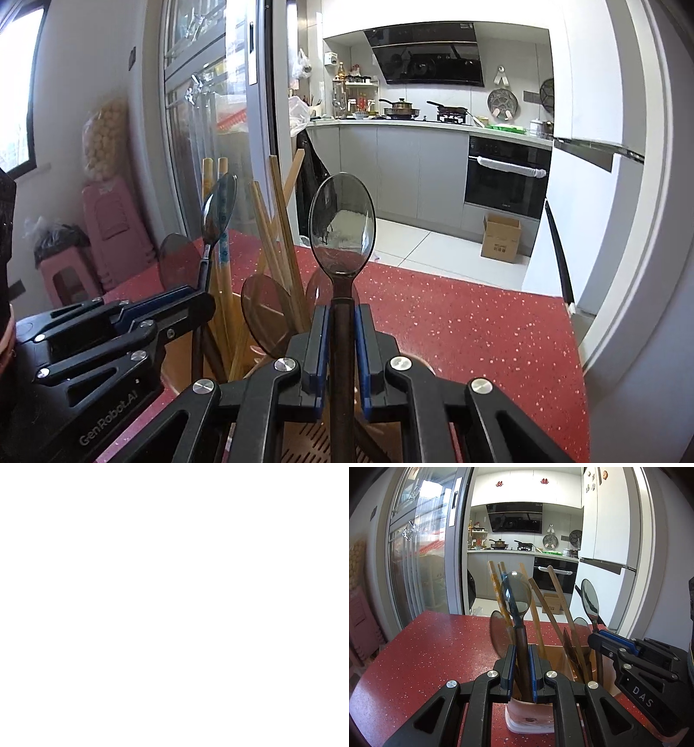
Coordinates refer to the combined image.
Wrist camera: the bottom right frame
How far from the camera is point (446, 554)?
1.294 feet

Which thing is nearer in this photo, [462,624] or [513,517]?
[462,624]

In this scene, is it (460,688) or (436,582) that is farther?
(436,582)

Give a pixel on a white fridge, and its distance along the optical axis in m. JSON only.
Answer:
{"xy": [605, 553], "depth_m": 0.555}

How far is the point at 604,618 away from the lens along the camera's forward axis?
54.5 centimetres

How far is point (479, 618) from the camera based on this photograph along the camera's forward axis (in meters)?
0.452

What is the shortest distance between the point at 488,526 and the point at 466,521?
207.4 cm

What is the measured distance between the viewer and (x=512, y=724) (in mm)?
142

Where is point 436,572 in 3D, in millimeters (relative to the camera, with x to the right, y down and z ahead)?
(-432, -210, 542)

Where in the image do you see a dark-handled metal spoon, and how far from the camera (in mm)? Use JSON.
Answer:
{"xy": [516, 594], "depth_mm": 141}

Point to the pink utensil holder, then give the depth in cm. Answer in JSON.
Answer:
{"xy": [529, 719], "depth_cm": 11.0}

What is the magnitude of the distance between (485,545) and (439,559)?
5.865ft

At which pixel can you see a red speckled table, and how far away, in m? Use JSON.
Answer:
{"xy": [424, 648], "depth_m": 0.280}

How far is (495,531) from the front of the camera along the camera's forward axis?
6.524ft

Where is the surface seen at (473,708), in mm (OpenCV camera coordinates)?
(-24, 45, 50)

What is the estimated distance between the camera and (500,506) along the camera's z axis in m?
1.529

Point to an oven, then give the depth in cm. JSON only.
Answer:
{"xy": [566, 582], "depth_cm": 173.4}

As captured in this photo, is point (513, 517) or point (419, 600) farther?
point (513, 517)

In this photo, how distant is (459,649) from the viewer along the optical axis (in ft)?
0.998

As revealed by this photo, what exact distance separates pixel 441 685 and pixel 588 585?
0.305m

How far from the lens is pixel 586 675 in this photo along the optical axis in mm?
144

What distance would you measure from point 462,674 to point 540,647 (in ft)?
0.643
